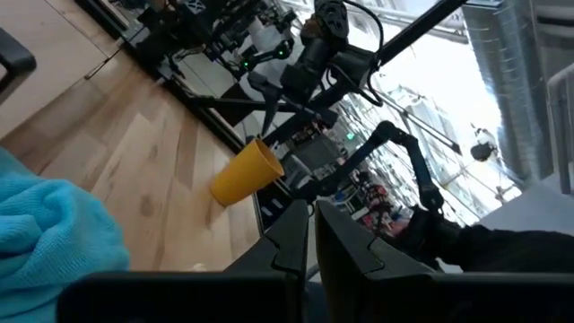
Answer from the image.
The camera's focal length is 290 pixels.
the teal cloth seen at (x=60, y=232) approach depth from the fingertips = 67 mm.
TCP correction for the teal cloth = Left: 162 mm, down: 53 mm.
